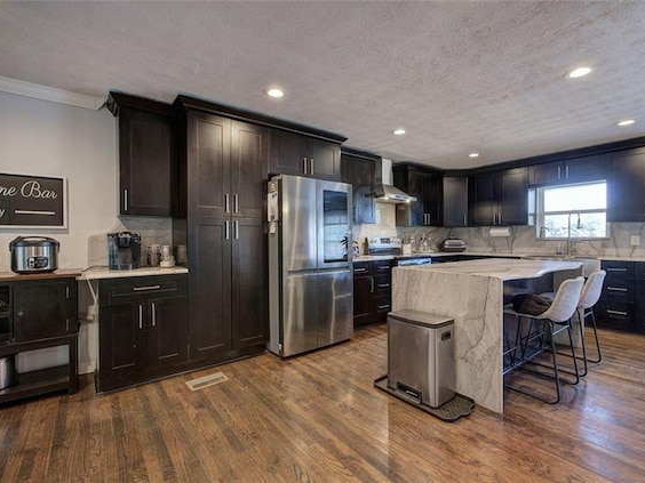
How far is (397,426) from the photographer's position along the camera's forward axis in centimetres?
206

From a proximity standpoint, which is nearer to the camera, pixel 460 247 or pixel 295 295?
pixel 295 295

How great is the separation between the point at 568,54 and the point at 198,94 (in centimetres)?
283

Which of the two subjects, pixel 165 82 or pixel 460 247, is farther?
pixel 460 247

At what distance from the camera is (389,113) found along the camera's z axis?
127 inches

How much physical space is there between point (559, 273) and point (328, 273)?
251cm

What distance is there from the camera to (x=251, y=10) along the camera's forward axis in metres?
1.78

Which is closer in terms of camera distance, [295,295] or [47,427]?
[47,427]

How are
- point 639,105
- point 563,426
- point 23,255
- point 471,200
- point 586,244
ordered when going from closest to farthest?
point 563,426, point 23,255, point 639,105, point 586,244, point 471,200

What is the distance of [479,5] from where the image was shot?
1.69m

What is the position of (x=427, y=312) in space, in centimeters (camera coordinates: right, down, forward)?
(86, 58, 258)

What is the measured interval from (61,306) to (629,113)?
18.0 feet

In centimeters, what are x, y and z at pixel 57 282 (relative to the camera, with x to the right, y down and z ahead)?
(-202, 32, 252)

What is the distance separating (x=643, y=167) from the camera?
401 centimetres

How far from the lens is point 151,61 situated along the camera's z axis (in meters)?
2.29

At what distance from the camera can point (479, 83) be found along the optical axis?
8.40 ft

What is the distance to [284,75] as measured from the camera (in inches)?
97.6

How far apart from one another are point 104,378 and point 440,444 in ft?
8.24

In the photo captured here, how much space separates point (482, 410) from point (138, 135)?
3.60 meters

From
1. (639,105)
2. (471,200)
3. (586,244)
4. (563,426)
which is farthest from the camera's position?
(471,200)

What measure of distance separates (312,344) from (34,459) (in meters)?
2.22

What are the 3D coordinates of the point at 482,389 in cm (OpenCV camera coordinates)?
(115, 107, 228)

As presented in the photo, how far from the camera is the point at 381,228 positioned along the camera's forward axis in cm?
546
